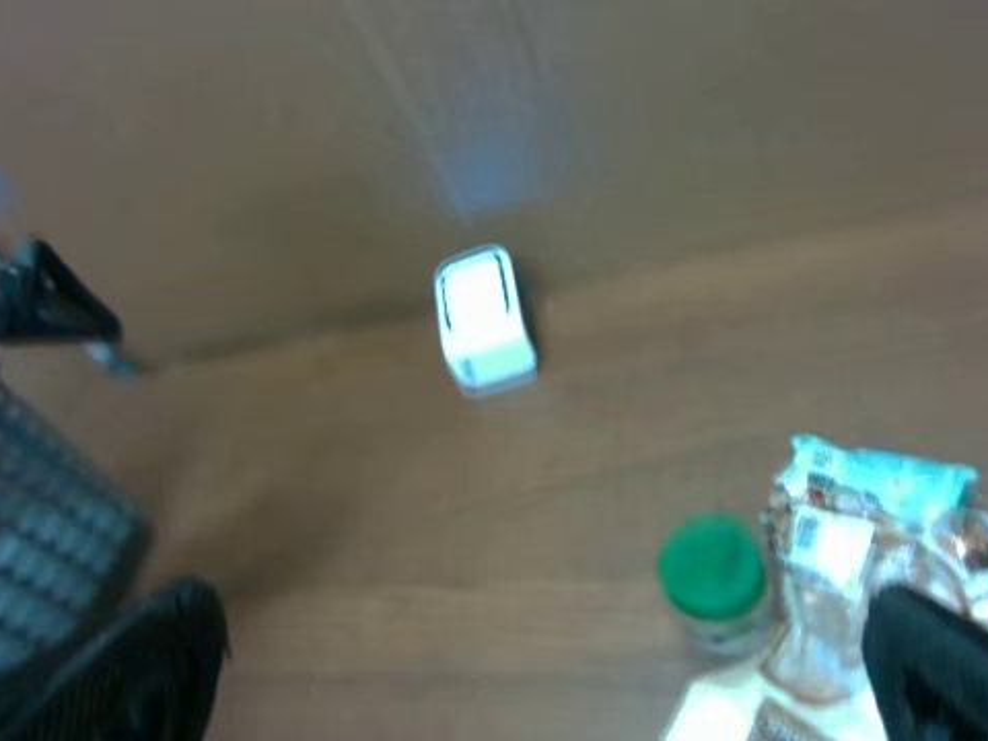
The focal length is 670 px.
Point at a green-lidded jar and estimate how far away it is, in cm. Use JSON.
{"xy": [711, 558], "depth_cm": 41.1}
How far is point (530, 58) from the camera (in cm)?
60.2
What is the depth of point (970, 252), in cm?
60.2
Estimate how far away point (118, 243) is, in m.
0.867
